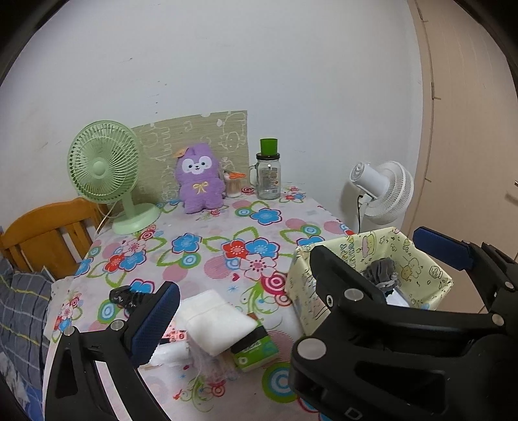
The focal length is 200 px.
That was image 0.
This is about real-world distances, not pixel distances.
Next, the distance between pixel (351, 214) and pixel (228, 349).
94.5 centimetres.
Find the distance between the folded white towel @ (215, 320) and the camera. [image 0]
21.8 centimetres.
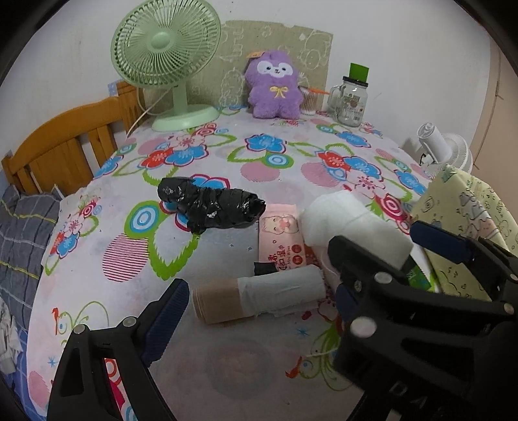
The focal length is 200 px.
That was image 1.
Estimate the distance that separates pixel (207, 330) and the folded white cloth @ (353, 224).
13.2 centimetres.
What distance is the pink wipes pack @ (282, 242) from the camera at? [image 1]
17.4 centimetres.
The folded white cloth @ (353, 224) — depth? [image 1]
13.4 centimetres.
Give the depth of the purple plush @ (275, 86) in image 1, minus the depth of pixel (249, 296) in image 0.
7.8 centimetres.
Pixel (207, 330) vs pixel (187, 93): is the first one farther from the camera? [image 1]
No.
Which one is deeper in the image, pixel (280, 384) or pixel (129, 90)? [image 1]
Pixel (129, 90).
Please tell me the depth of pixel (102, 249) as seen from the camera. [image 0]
41.7 centimetres.
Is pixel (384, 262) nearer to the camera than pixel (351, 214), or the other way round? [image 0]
Pixel (384, 262).
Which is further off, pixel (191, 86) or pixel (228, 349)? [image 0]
Pixel (191, 86).
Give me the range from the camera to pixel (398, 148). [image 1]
40.7 centimetres.
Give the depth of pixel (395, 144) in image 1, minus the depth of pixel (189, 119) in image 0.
-12.4 centimetres.
